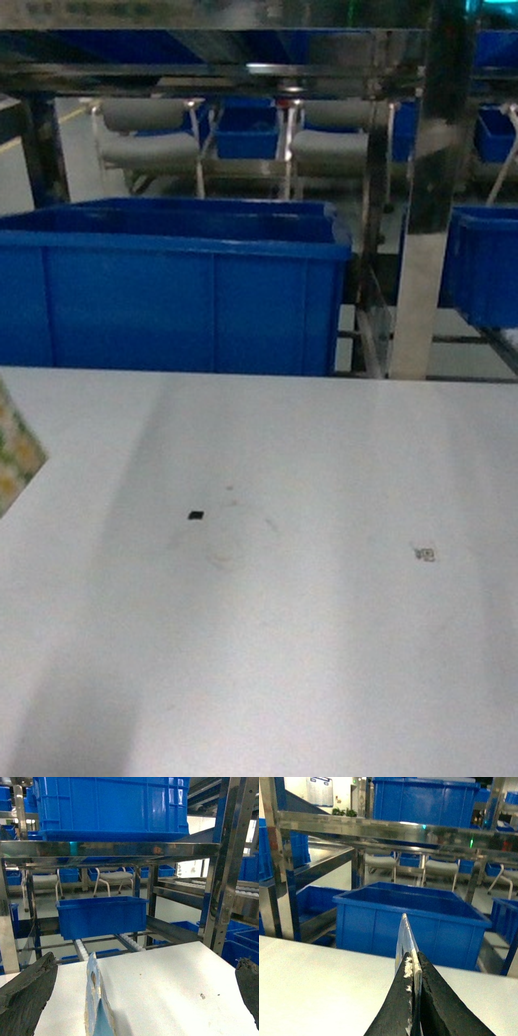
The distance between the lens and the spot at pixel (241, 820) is 0.710 m.
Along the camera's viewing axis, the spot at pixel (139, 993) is 0.533 m out.
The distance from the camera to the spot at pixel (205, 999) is 0.519 m.
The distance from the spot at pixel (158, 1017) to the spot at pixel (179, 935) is 0.591 m.
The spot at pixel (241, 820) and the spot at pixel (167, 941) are 0.648 m apart.
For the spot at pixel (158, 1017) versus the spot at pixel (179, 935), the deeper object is the spot at pixel (179, 935).
